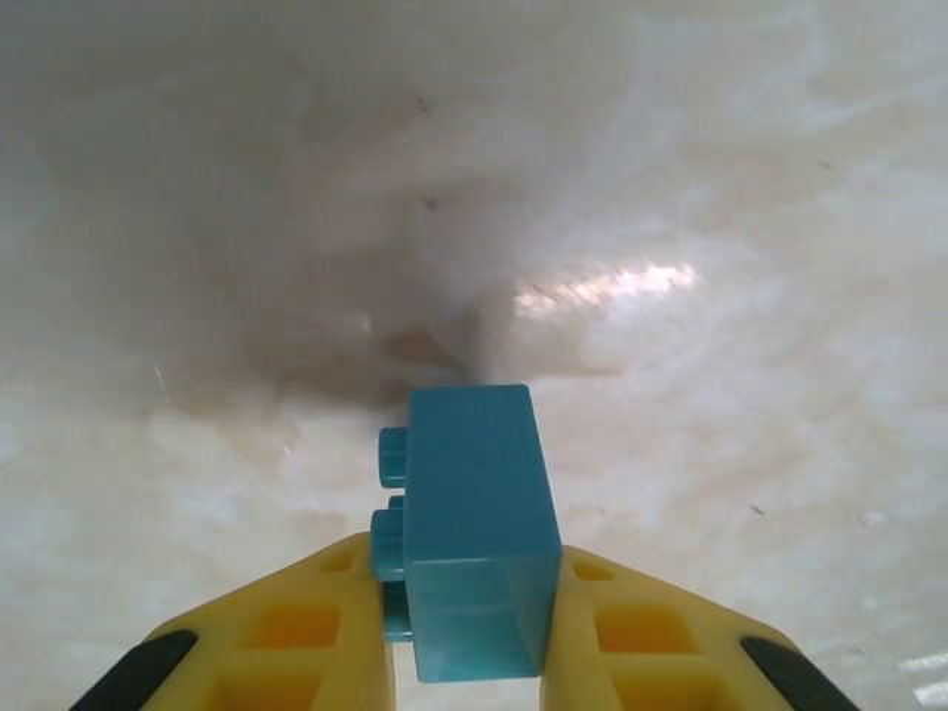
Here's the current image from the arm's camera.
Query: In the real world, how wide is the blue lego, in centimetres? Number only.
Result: 2.4
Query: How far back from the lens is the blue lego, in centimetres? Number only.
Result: 7.1
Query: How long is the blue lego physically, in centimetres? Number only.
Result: 4.2
